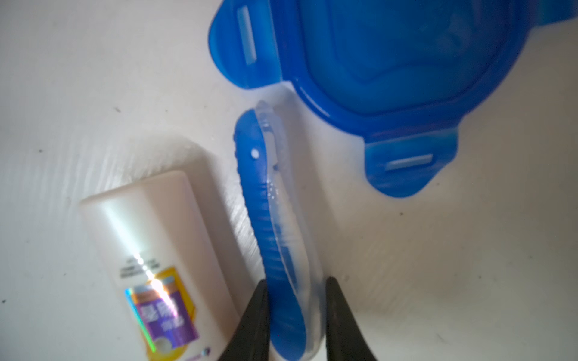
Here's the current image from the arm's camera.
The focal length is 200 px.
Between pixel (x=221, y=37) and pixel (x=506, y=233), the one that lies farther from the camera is pixel (x=506, y=233).
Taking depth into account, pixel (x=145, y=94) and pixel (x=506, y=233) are 17.0 cm apart.
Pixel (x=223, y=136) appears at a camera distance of 8.4 cm.
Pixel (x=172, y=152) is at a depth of 8.5 cm.
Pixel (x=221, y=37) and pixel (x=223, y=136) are 3.3 cm apart.
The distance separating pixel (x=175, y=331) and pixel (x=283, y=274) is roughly 4.6 cm.
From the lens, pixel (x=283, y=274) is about 7.6 cm away.
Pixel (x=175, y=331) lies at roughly 7.6 cm from the camera.
